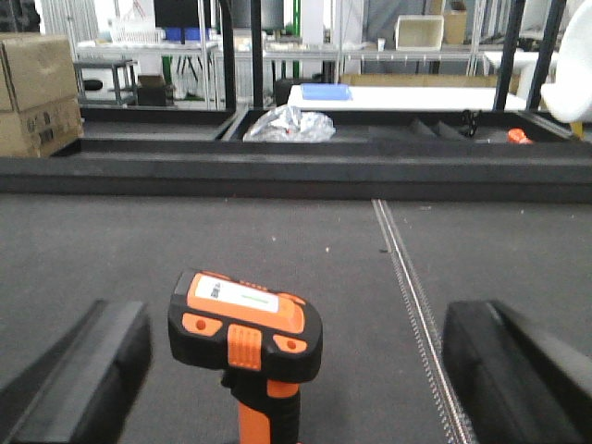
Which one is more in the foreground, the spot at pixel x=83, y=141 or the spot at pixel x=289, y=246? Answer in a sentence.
In the depth comparison of the spot at pixel x=83, y=141 and the spot at pixel x=289, y=246, the closer one is the spot at pixel x=289, y=246.
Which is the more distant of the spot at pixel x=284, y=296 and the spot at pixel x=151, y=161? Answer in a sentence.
Of the spot at pixel x=284, y=296 and the spot at pixel x=151, y=161, the one with the larger depth is the spot at pixel x=151, y=161.
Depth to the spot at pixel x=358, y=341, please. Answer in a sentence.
The spot at pixel x=358, y=341 lies at roughly 53.1 cm from the camera.
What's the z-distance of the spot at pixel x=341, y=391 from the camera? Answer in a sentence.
From the viewpoint of this photo, the spot at pixel x=341, y=391 is 46.3 cm away.
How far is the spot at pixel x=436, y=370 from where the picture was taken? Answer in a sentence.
Along the camera's viewing axis, the spot at pixel x=436, y=370 is 48.9 cm out.
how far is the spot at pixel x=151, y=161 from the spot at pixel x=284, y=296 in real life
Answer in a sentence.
A string stretched from the spot at pixel x=284, y=296 to the spot at pixel x=151, y=161 would measure 66.0 cm.
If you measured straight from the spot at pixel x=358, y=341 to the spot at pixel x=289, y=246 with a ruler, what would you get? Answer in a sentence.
Measured point to point, the spot at pixel x=358, y=341 and the spot at pixel x=289, y=246 are 24.0 cm apart.
